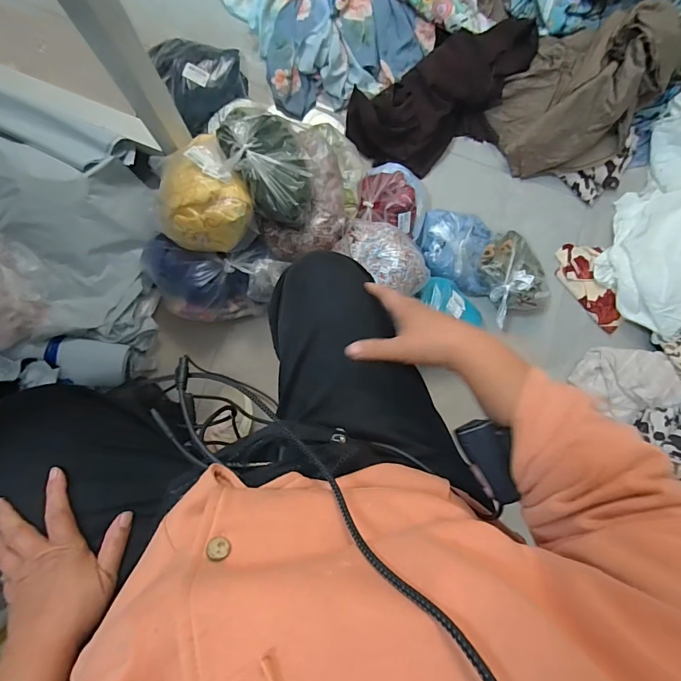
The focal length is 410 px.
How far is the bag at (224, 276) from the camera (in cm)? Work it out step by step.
Opposite edges: (142, 260), (287, 267)
Real span ≈ 31.3 cm
Apparent span = √((287 − 142)² + (267 − 260)²) = 145 px
Distance from the camera = focal length × real span ÷ apparent span = 410 × 31.3 ÷ 145 = 88.5 cm
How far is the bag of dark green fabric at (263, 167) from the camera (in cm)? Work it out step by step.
Opposite edges: (235, 108), (298, 228)
Real span ≈ 26.8 cm
Apparent span = √((298 − 235)² + (228 − 108)²) = 136 px
Distance from the camera = focal length × real span ÷ apparent span = 410 × 26.8 ÷ 136 = 80.8 cm
